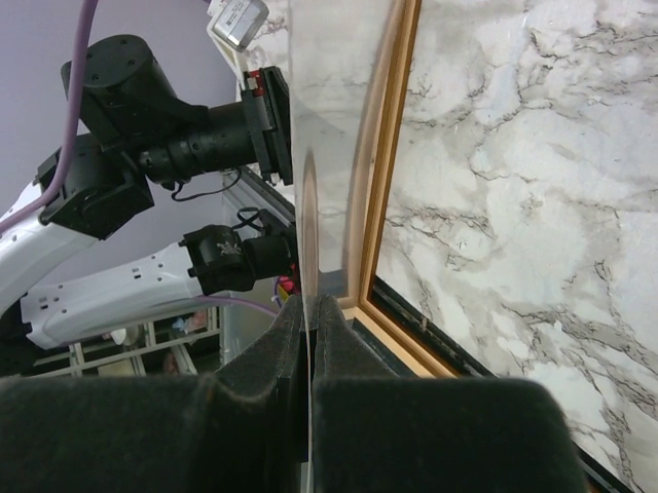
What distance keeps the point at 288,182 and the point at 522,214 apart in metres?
0.20

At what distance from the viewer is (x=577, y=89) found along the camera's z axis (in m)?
0.24

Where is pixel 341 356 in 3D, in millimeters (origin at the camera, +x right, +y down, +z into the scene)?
(2, 23, 85)

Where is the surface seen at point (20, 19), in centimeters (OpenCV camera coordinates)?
(-42.5, -31.3, 54.6)

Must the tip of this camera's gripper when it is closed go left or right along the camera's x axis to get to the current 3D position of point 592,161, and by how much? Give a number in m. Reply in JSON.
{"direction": "right", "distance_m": 0.164}

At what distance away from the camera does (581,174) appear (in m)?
0.25

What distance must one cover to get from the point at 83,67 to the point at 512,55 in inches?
11.70

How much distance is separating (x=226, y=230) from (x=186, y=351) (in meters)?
2.50

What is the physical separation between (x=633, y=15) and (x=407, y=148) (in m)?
0.18

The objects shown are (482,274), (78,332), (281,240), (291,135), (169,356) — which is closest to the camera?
(482,274)

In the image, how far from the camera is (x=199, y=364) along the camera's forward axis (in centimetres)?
282.7

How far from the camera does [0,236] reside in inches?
13.97

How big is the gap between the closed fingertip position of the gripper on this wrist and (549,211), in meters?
0.20

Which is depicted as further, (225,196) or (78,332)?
(225,196)

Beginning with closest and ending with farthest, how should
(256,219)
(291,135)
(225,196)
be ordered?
(291,135) → (256,219) → (225,196)

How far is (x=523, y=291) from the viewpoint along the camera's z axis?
0.29m

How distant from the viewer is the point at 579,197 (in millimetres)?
252

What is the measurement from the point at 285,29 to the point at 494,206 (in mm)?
379

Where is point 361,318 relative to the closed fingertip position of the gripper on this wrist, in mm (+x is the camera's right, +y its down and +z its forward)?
(39, 59, 302)

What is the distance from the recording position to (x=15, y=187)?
0.63 metres

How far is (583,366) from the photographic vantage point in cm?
26.7

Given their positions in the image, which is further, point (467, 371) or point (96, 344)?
point (96, 344)

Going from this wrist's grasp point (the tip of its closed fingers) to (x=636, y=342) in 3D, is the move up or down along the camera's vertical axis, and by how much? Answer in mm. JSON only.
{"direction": "down", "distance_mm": 36}

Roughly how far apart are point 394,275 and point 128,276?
0.32 metres

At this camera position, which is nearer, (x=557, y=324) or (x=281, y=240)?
(x=557, y=324)

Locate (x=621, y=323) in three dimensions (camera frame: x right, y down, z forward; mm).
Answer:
(177, 45, 243)

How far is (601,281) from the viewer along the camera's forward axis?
0.25m
